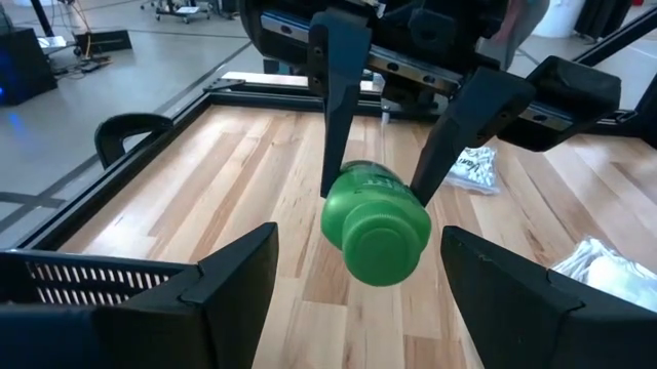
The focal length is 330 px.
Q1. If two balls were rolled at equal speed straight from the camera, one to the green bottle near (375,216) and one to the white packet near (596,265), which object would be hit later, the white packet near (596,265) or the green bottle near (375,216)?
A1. the white packet

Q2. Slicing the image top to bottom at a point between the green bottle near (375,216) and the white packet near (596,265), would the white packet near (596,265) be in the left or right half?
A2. right

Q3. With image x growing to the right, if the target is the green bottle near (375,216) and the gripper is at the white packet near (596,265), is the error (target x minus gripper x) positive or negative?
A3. negative

